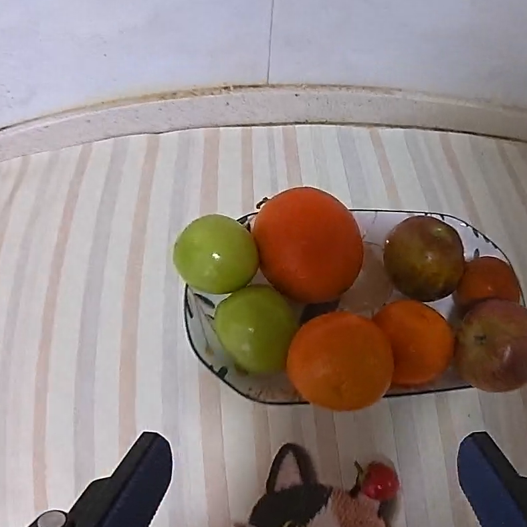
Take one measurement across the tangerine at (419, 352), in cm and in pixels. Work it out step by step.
True size ≈ 5.9 cm
Opposite edges: (404, 299), (429, 382)
Size in pixels = √((429 - 404)² + (382 - 299)²) = 87 px
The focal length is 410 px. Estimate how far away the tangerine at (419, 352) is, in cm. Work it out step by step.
Depth = focal length · true size / size in pixels = 410 · 5.9 / 87 = 27.8 cm
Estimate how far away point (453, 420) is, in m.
0.302
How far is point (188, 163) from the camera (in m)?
0.371
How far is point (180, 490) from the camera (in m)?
0.261
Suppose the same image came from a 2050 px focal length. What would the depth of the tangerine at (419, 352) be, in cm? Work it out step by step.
Depth = focal length · true size / size in pixels = 2050 · 5.9 / 87 = 139.0 cm
